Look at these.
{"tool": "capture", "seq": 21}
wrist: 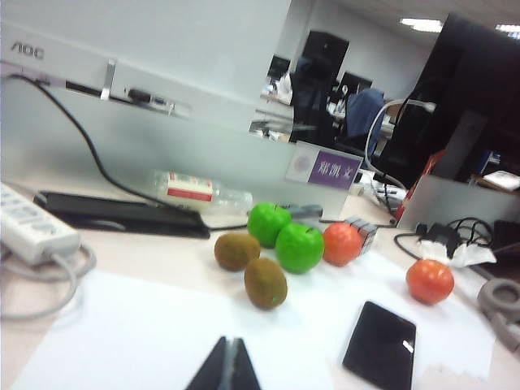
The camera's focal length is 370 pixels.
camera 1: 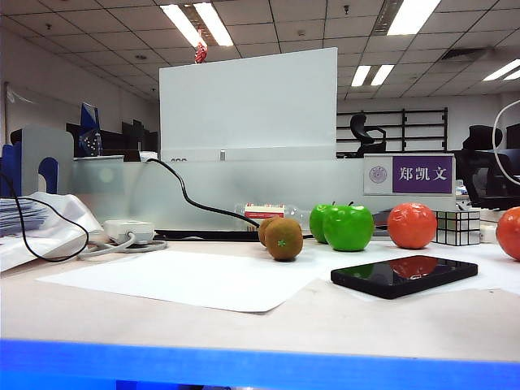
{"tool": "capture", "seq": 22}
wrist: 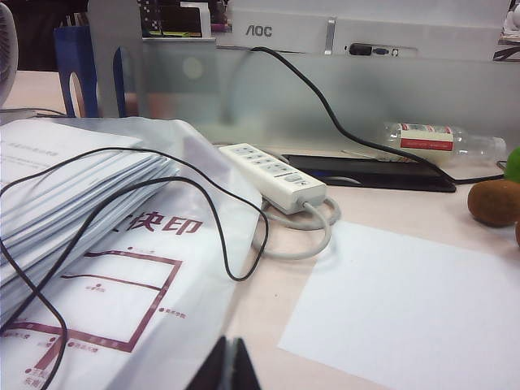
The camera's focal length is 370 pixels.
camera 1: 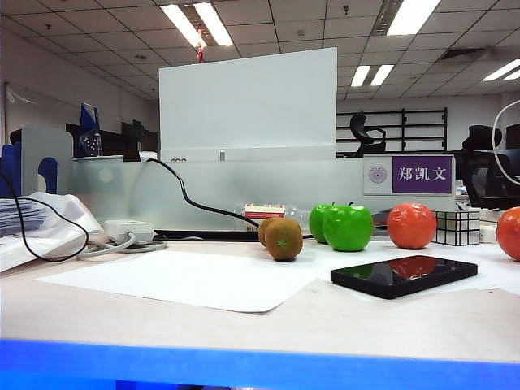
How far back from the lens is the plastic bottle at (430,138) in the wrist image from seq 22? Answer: Around 59.2 cm
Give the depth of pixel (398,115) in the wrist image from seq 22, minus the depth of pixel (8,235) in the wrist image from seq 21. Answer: 22.5 cm
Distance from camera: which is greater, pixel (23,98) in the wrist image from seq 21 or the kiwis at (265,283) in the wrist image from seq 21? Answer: Pixel (23,98) in the wrist image from seq 21
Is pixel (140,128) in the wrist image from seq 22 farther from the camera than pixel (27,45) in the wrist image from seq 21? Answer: No
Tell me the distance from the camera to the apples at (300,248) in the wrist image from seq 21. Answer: Around 57.9 cm
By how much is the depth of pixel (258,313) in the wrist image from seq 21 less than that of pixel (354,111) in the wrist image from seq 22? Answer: 16.8 cm
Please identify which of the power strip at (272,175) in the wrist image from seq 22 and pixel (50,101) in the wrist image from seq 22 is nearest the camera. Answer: The power strip at (272,175) in the wrist image from seq 22
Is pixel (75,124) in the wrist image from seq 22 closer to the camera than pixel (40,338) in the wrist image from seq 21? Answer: No
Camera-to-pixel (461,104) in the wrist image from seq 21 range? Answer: Around 107.1 cm
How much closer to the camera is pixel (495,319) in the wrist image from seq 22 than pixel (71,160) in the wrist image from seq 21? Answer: 31.3 cm
